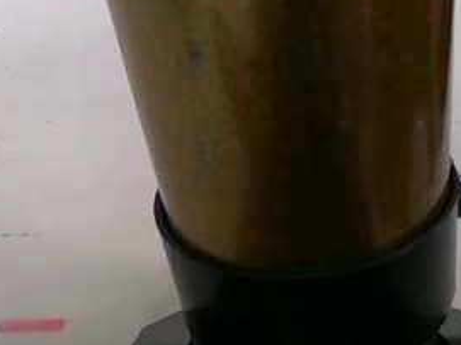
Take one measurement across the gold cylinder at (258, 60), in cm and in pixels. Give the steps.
Actual size: about 2.7 cm
Edge pixels: (125, 60), (448, 60)
Size in the image = 448 - 125 = 323 px
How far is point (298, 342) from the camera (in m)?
0.063
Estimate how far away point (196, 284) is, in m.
0.065
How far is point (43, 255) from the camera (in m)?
0.119
